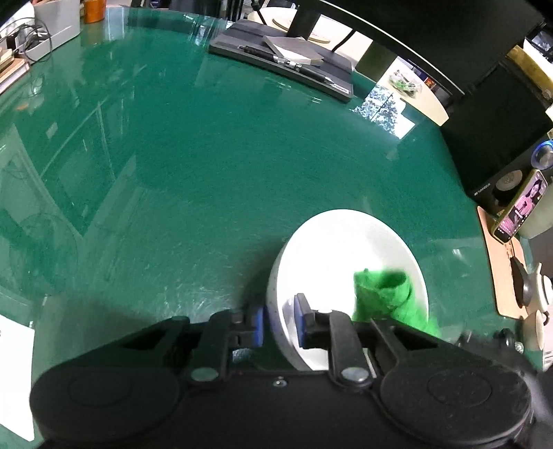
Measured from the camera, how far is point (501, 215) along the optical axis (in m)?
0.33

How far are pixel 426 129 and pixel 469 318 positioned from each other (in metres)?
0.36

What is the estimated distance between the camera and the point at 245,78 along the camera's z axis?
27.3 centimetres

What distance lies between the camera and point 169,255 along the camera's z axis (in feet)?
0.53

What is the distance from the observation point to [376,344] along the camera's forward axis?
83 millimetres

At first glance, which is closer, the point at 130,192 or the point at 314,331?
the point at 314,331

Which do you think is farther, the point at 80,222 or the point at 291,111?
the point at 291,111

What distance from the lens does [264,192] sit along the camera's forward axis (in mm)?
209

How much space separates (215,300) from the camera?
0.16 meters

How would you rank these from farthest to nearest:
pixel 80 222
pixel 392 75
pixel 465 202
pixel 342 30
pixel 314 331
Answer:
pixel 342 30
pixel 392 75
pixel 465 202
pixel 80 222
pixel 314 331

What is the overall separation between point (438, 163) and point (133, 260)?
455 millimetres

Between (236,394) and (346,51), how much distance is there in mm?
809

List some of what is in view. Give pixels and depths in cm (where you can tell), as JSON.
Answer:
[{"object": "teapot", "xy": [532, 287]}, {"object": "notebook", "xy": [299, 48], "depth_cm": 31.9}, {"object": "green cloth", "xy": [387, 297]}, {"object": "white bowl", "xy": [346, 249]}, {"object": "speaker", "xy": [501, 183]}, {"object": "phone", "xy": [522, 207]}]

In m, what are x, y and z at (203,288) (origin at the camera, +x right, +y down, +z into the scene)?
(-0.051, 0.033, 0.160)

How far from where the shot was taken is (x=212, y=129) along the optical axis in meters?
0.22

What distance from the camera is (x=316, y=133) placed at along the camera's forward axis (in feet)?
0.88

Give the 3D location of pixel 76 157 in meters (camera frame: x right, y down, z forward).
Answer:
(-0.174, -0.069, 0.158)

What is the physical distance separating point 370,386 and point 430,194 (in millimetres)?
330
